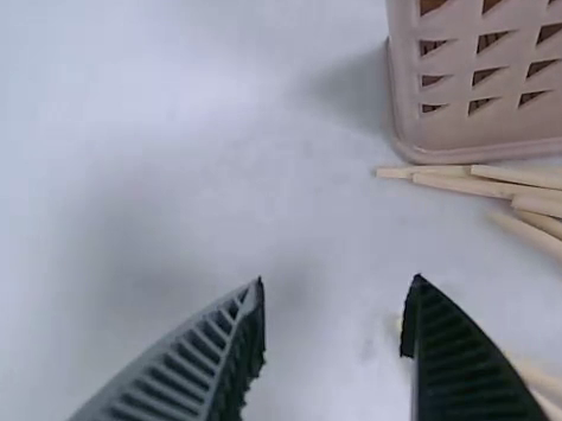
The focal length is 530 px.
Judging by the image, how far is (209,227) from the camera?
0.21 m

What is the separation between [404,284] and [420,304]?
6.3cm

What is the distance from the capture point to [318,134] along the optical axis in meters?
0.21

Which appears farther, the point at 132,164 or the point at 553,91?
the point at 132,164

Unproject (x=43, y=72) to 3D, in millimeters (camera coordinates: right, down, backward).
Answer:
(-117, -68, -267)

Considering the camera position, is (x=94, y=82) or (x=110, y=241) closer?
(x=110, y=241)

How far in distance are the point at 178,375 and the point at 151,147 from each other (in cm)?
15.2

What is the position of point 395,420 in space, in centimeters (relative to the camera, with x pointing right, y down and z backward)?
(3.5, 6.5, -16.7)

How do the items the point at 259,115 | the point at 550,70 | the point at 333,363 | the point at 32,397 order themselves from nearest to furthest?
1. the point at 550,70
2. the point at 333,363
3. the point at 32,397
4. the point at 259,115

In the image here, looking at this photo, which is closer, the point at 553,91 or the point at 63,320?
the point at 553,91

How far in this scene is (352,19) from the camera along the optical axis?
234 millimetres

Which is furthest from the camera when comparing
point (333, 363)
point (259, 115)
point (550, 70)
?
point (259, 115)

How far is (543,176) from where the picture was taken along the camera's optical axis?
18.1 centimetres

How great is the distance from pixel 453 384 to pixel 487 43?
0.301ft

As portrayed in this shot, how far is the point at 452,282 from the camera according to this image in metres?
0.18

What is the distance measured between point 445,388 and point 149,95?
0.636ft

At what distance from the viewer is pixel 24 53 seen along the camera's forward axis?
0.28 m

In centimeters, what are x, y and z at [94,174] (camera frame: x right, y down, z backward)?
(-8.1, -1.5, -23.4)

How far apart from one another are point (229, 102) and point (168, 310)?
0.301 ft

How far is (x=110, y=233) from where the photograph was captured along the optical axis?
22.0cm

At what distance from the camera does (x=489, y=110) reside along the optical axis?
167mm

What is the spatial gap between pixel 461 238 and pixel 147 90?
0.15 meters

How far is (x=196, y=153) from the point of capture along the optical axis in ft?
0.74
